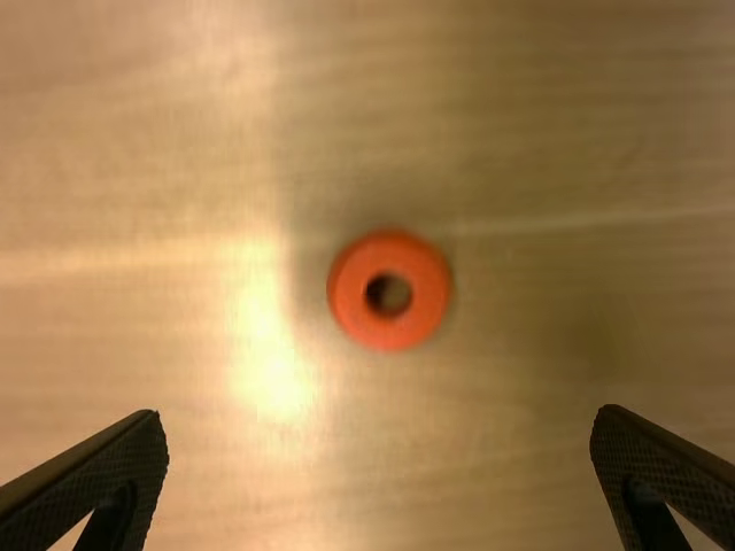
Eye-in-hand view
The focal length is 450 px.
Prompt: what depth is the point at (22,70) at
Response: 15.5 centimetres.

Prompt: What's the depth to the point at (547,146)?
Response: 15.8 centimetres.

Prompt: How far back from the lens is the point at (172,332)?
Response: 17.4 centimetres.

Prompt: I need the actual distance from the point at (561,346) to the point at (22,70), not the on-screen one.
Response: 21.9 centimetres.

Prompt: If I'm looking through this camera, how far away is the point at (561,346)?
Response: 17.3 centimetres.

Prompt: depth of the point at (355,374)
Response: 17.7 centimetres.

